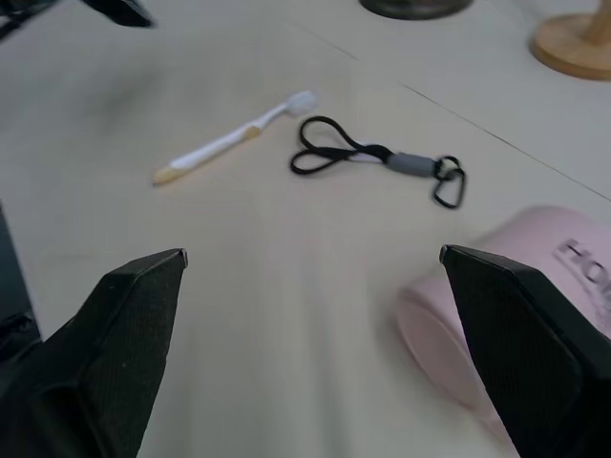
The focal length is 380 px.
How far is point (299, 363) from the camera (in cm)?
23.1
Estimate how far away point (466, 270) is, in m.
0.091
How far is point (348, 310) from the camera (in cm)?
24.8
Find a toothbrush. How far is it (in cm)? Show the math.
Location: (300, 104)
Opposite edges: (152, 178), (314, 96)
Size in pixels = sqrt((314 - 152)^2 + (178 - 96)^2) = 182 px
True size: about 17.8 cm
Depth = focal length * true size / size in pixels = 380 * 17.8 / 182 = 37.2 cm
